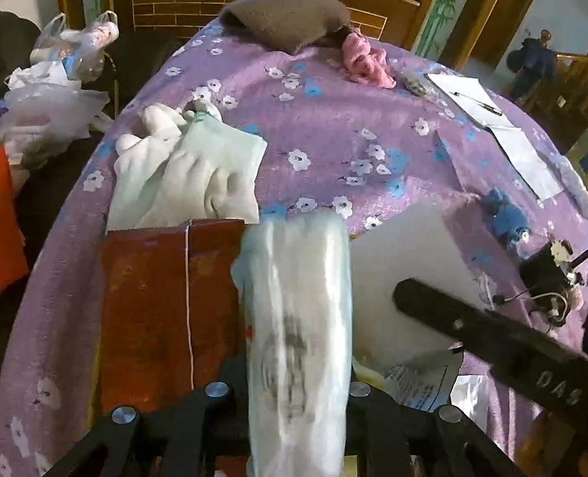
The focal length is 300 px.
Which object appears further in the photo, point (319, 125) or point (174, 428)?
point (319, 125)

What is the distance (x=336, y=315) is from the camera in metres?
0.07

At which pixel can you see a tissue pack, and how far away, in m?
(297, 332), 0.065 m

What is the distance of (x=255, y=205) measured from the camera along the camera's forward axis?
0.23 meters

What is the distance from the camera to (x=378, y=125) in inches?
13.22

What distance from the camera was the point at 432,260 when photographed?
14.9 cm

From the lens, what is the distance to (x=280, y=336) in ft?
0.21

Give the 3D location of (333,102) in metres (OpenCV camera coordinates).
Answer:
(0.048, -0.167, 0.344)

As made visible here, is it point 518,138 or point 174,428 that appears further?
point 518,138

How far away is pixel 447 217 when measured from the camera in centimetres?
27.7

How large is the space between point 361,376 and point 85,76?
1.05 metres

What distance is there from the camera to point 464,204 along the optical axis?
0.29 metres

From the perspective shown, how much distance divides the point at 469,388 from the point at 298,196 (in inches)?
8.13

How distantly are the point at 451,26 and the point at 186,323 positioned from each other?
57.82 inches

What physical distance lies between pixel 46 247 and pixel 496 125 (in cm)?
67.4

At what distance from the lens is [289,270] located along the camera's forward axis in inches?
2.70

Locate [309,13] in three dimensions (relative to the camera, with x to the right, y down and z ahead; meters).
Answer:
(0.028, -0.368, 0.394)

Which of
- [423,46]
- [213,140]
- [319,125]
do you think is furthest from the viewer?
[423,46]
